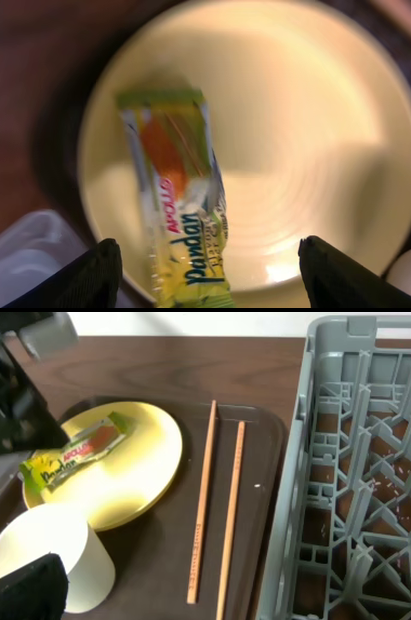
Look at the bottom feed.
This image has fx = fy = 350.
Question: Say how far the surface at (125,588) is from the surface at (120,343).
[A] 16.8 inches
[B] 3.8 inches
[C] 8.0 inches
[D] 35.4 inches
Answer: A

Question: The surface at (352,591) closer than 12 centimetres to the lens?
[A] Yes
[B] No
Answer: B

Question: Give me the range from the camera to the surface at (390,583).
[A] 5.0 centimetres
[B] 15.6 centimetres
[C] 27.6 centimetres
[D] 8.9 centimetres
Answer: C

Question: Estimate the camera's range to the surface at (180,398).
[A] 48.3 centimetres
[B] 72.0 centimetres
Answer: A

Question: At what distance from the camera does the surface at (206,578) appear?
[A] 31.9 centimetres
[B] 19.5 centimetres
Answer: A

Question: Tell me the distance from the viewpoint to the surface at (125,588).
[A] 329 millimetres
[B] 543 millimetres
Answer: A

